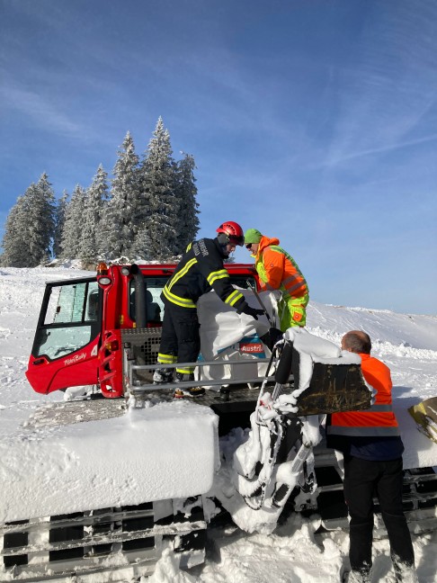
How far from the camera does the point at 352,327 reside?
19.0 meters

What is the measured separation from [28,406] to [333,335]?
36.5ft

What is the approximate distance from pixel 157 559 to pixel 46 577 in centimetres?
63

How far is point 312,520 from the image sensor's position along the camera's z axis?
3.14 meters

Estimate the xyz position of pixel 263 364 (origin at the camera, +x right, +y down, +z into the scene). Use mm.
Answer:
(421, 680, 4078)

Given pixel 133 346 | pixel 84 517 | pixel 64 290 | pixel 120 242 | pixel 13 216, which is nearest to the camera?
pixel 84 517

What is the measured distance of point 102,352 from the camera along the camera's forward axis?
15.0 ft

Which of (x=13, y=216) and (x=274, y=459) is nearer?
(x=274, y=459)

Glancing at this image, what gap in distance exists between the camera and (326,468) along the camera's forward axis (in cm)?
312

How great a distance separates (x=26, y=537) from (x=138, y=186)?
3518 centimetres

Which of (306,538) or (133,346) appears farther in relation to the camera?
(133,346)

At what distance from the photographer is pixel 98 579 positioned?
103 inches

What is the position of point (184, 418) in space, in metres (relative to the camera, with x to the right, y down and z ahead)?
(-0.19, 0.73, 2.53)

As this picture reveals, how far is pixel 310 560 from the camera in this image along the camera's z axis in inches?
113

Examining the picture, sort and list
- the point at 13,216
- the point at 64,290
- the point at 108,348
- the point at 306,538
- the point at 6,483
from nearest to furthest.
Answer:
the point at 6,483
the point at 306,538
the point at 108,348
the point at 64,290
the point at 13,216

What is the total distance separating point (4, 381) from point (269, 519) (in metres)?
8.15

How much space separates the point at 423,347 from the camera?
18.2 meters

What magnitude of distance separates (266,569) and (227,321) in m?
1.93

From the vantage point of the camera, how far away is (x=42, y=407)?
3.54 metres

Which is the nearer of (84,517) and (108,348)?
(84,517)

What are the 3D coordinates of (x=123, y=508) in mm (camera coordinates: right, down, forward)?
(-579, 1326, 2684)

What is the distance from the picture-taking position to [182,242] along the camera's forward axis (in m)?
37.8

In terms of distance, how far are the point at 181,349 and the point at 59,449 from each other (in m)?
1.74
